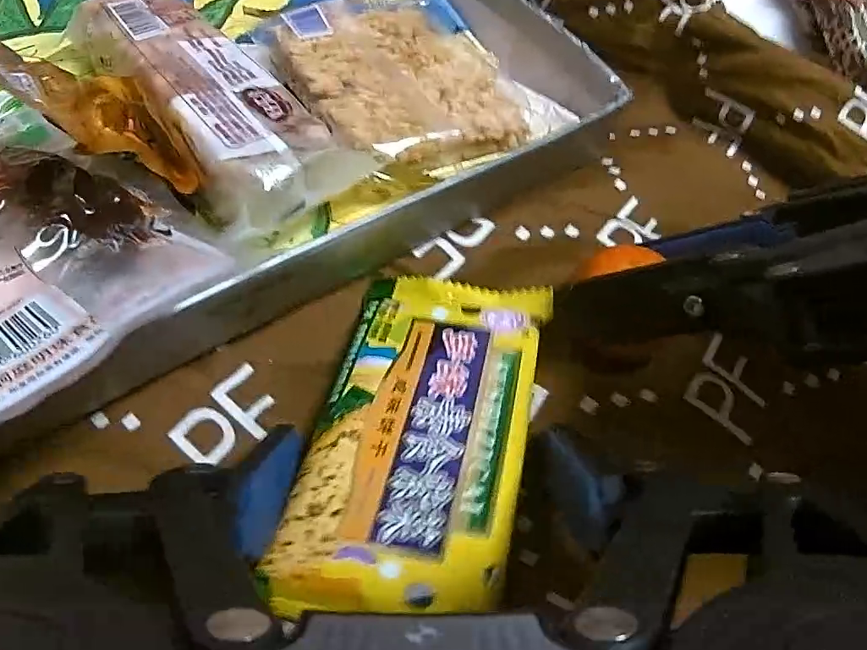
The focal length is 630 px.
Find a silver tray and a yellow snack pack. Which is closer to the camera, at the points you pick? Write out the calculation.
Silver tray: pixel (533, 48), depth ≈ 26.1 cm
Yellow snack pack: pixel (401, 507), depth ≈ 12.8 cm
Compare the depths: 12.8 < 26.1
Closer to the camera: yellow snack pack
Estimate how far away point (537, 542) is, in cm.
14.2
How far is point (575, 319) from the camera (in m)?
0.169
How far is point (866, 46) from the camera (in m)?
0.249
